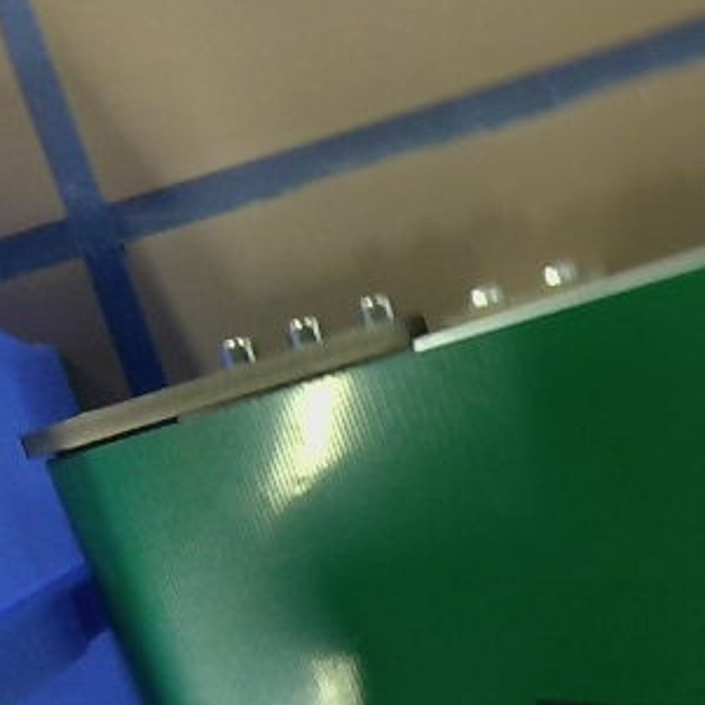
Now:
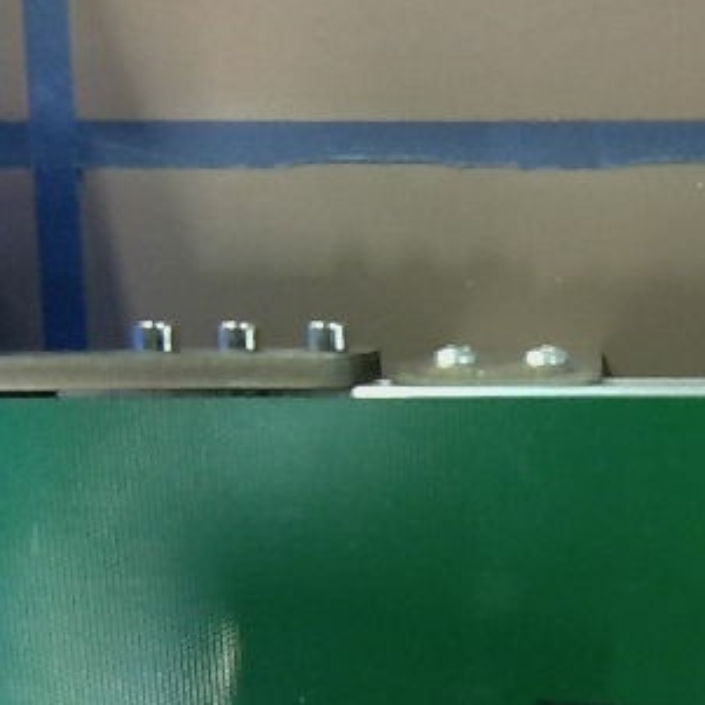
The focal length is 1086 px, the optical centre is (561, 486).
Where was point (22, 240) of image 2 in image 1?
[91, 320]
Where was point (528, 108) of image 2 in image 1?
[479, 77]
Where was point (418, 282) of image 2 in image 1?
[429, 254]
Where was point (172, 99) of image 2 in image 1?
[179, 162]
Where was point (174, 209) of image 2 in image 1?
[208, 255]
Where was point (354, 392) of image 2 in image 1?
[416, 346]
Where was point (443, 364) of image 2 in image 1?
[479, 303]
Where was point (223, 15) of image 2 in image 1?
[200, 77]
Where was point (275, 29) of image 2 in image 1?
[247, 76]
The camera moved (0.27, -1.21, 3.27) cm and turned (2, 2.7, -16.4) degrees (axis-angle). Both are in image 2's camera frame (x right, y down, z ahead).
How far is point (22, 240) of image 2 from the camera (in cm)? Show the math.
Match in image 1: (91, 320)
Lens distortion: small
With the camera's turn undone = (91, 320) rotated by (-2, -2.7, 16.4) degrees = (95, 220)
Parallax in x = 95 - 22 = 73 px
Pixels from centre = 95 - 561 = -466 px
Depth = (focal length * move right - pixels from centre * move ahead) / parallax = (1086 * 0.27 - (-466) * 3.27) / 73 = (293.22 - (-1523.82)) / 73 = 1817.04 / 73 = 24.9 cm
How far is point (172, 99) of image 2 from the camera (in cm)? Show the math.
Match in image 1: (179, 162)
Lens distortion: small
With the camera's turn undone = (179, 162) rotated by (-2, -2.7, 16.4) degrees = (229, 96)
Parallax in x = 229 - 172 = 57 px
Pixels from centre = 229 - 561 = -332 px
Depth = (focal length * move right - pixels from centre * move ahead) / parallax = (1086 * 0.27 - (-332) * 3.27) / 57 = (293.22 - (-1085.64)) / 57 = 1378.86 / 57 = 24.2 cm
